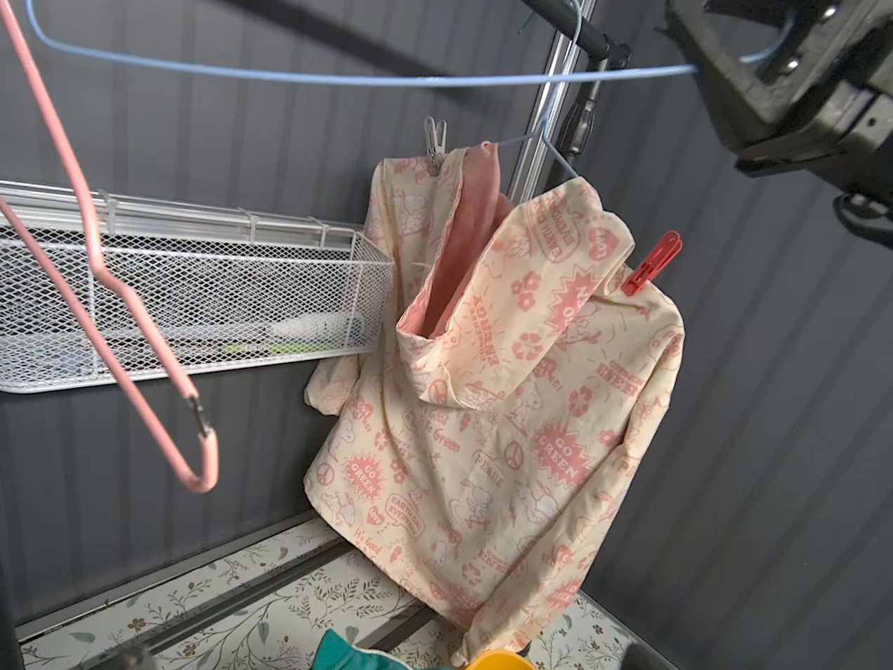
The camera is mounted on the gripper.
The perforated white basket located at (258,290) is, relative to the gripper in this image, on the left.
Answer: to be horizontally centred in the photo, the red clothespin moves left.
